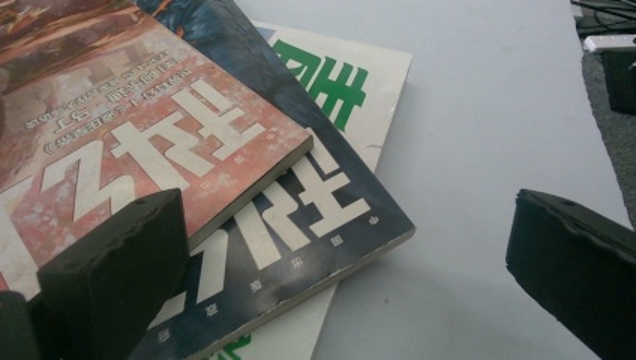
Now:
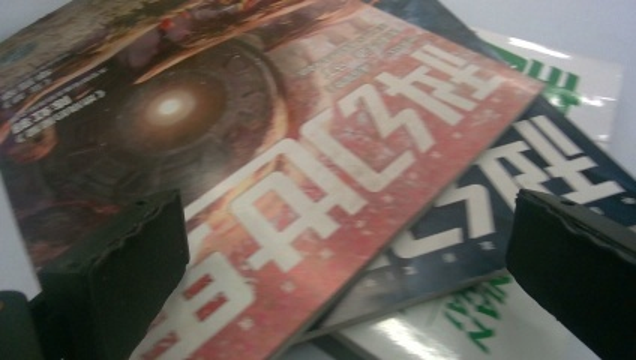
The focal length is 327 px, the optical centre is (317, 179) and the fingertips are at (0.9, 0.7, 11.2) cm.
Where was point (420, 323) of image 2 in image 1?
out of view
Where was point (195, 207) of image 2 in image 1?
out of view
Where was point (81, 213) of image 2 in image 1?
out of view
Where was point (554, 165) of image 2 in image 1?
[306, 189]
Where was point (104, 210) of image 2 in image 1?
out of view
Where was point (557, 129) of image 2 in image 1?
[321, 146]
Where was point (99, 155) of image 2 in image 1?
out of view
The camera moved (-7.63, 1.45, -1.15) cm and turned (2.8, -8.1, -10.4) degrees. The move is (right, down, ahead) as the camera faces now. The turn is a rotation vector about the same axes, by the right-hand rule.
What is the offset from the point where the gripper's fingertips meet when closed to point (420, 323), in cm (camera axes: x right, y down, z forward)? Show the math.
Match in image 1: out of view, so can't triangulate
Depth ≈ 9.7 cm
Right of the camera = (x - centre x) * depth / focal length = (420 - 317) * 9.7 / 327 = 3.1 cm
Down from the camera = (y - centre y) * depth / focal length = (323 - 179) * 9.7 / 327 = 4.3 cm
From the fingertips = (right, down, depth) - fingertips = (3.1, 4.3, 9.7) - (0.9, 0.7, 11.2) = (2.2, 3.6, -1.5) cm
Between the fingers? no
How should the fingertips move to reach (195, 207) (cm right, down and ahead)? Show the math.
Match in image 1: out of view, so can't triangulate
Depth ≈ 9.5 cm
Right of the camera = (x - centre x) * depth / focal length = (195 - 317) * 9.5 / 327 = -3.5 cm
Down from the camera = (y - centre y) * depth / focal length = (207 - 179) * 9.5 / 327 = 0.8 cm
From the fingertips = (right, down, depth) - fingertips = (-3.5, 0.8, 9.5) - (0.9, 0.7, 11.2) = (-4.4, 0.1, -1.7) cm
Between the fingers? maybe
